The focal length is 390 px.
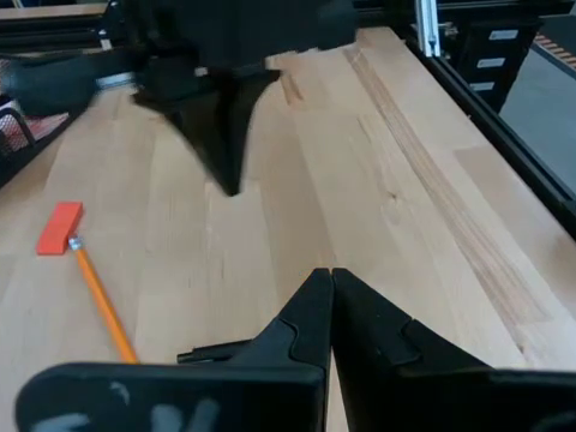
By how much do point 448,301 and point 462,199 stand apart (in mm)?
107

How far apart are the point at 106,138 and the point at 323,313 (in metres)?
0.378

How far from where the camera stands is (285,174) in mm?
352

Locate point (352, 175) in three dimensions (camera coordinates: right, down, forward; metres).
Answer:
(0.058, -0.036, 0.351)

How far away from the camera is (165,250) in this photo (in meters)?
0.291

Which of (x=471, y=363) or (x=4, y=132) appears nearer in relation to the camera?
(x=471, y=363)

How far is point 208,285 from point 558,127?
213.2 centimetres

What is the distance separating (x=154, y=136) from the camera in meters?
0.391

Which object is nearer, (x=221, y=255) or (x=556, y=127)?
(x=221, y=255)

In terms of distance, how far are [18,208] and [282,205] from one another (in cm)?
22.1

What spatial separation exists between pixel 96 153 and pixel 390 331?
37.4 centimetres

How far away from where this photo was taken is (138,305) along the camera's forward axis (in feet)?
0.847

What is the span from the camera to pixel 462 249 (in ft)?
0.969

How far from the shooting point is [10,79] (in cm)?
14.5

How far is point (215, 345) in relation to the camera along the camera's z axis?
0.240 meters

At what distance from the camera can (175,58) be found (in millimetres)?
180

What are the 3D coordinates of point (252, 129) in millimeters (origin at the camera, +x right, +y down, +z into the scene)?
(-37, -90, 401)

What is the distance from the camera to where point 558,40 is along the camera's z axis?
2545 mm

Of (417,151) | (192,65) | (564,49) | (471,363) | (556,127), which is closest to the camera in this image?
(471,363)

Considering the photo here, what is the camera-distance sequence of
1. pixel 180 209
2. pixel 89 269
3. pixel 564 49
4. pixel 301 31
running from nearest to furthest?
pixel 301 31 < pixel 89 269 < pixel 180 209 < pixel 564 49

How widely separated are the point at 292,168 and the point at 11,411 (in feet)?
0.865

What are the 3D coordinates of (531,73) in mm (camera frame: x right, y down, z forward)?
(1398, -818, 2239)

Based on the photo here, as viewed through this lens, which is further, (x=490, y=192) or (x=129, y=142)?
(x=129, y=142)
